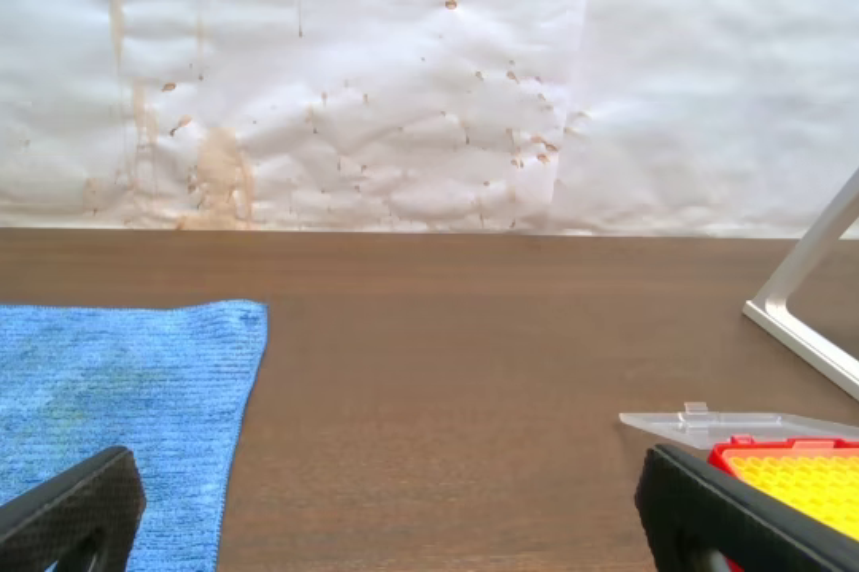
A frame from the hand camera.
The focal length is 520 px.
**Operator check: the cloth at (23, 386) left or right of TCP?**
In this image, the cloth sits on the gripper's left.

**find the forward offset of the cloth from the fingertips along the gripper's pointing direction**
The approach-axis offset between the TCP and the cloth is 7.8 inches.

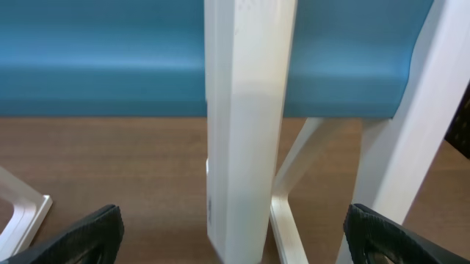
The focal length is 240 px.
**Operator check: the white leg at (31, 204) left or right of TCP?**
In this image, the white leg at (31, 204) sits on the gripper's left.

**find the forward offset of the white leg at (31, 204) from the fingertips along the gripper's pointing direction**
The approach-axis offset between the TCP and the white leg at (31, 204) is 4.6 inches.

